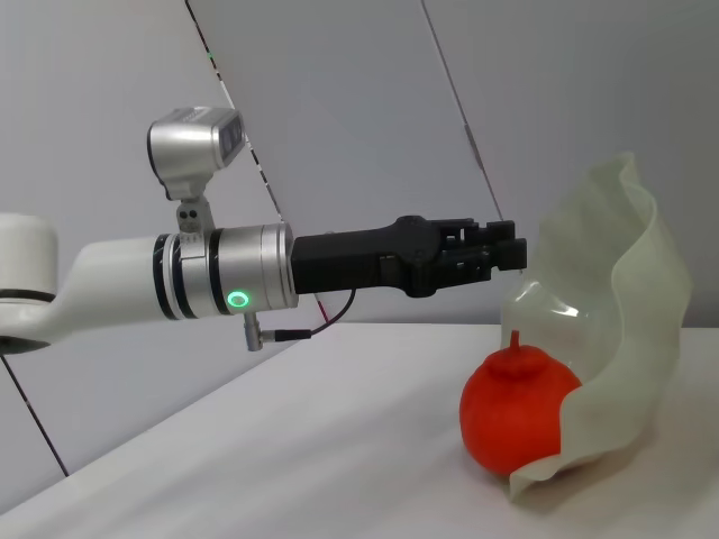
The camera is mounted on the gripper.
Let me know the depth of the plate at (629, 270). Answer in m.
0.358 m

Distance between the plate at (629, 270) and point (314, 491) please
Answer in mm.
302 mm

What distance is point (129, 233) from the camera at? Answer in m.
0.858 m

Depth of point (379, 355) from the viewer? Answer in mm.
786 mm

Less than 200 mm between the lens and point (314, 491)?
no

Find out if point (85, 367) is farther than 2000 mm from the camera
no

